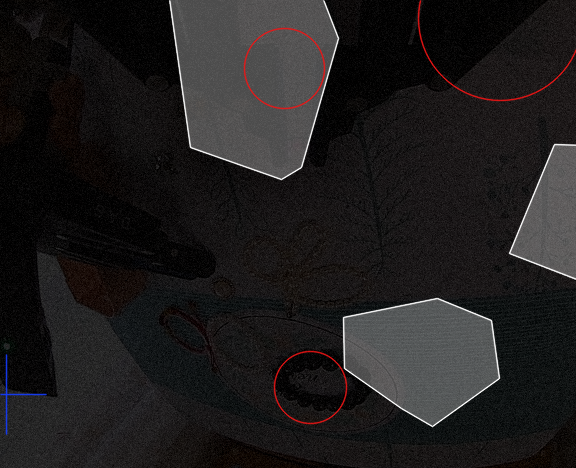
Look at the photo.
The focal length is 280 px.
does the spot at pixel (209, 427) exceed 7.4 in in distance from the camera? yes
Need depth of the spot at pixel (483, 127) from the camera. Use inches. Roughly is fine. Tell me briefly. Approximately 4 in.
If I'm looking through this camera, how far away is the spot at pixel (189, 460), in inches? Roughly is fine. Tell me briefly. Roughly 23 in.
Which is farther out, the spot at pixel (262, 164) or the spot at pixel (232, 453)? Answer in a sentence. The spot at pixel (232, 453) sits farther back.
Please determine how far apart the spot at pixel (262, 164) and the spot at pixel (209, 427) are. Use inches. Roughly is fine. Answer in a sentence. They're about 21 in apart.
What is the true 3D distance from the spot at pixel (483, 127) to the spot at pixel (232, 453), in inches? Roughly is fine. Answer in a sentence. They're about 42 in apart.
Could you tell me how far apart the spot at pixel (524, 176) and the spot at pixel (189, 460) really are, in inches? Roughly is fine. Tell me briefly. About 38 in.
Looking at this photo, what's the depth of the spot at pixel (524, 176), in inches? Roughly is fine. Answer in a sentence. Its depth is about 4 in.
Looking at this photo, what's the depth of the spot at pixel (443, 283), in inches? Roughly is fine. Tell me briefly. 6 in, roughly.
